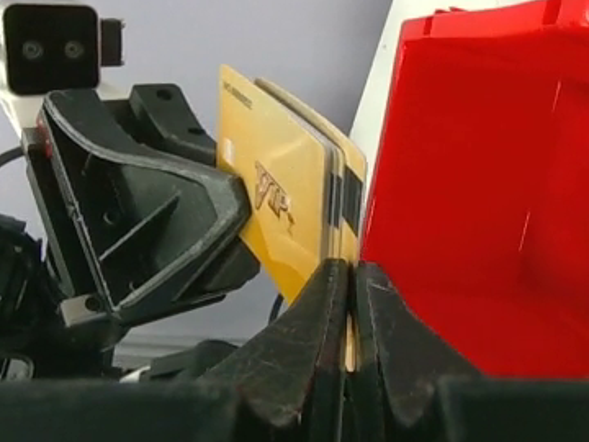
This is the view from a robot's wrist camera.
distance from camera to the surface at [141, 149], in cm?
24.9cm.
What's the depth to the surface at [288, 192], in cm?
17.0cm or so.
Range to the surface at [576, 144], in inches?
Roughly 10.1in.
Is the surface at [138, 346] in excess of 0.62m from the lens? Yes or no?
yes
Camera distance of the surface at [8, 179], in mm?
Roughly 666mm from the viewpoint.
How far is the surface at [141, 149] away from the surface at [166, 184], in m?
0.020m or so.
